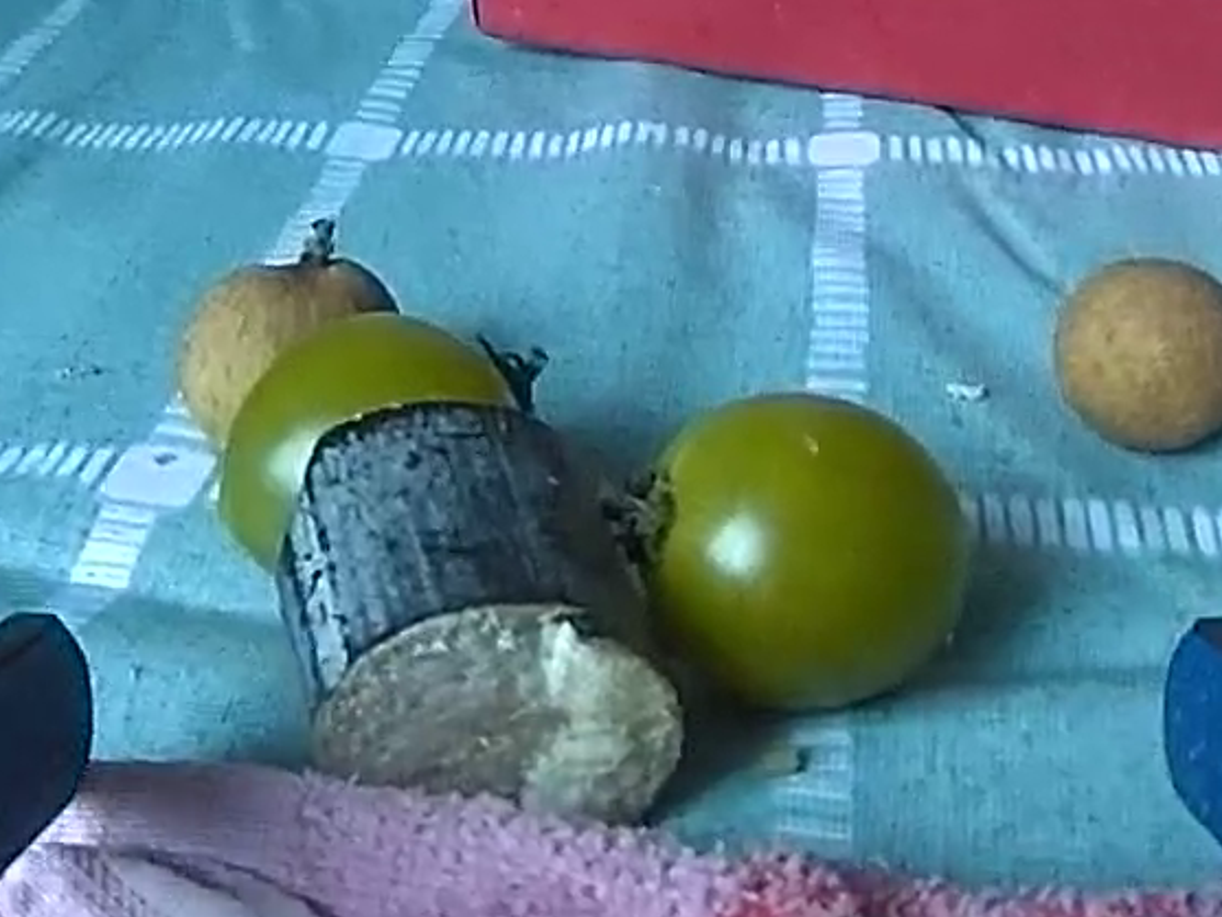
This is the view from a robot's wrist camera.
With the gripper opened to 0.6 inches, will the green tomato near (806, 529) fit between the fingers?
[1] No
[2] Yes
-> [1]
What's the depth to the green tomato near (806, 529)?
[1] 6 inches
[2] 4 inches
-> [1]
